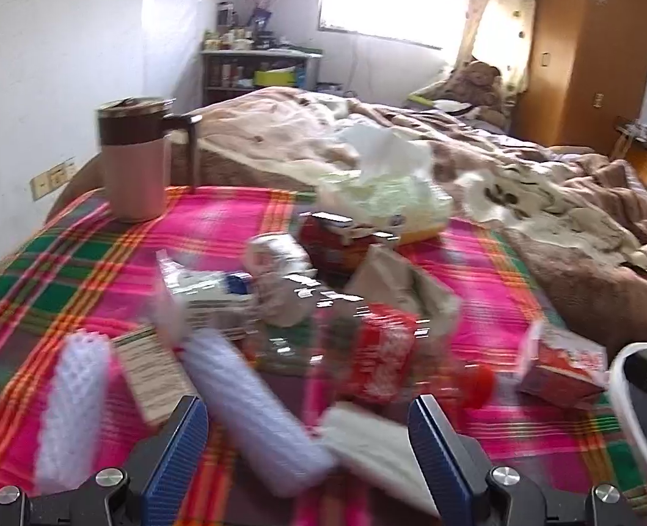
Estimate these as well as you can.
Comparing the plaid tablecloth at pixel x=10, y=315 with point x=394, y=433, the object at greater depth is the plaid tablecloth at pixel x=10, y=315.
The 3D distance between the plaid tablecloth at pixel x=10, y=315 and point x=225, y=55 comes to 7.8 feet.
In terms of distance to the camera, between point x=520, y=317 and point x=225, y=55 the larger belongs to point x=225, y=55.
